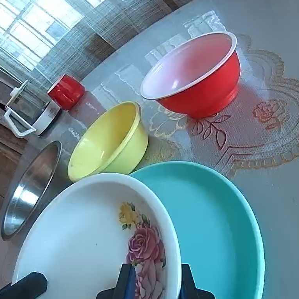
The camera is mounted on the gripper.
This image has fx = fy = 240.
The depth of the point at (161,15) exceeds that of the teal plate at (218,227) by 80.7 centimetres.
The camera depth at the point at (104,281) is 14.7 centimetres.
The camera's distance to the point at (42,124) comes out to 71.8 centimetres.
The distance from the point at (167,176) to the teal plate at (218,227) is 7.4 centimetres.
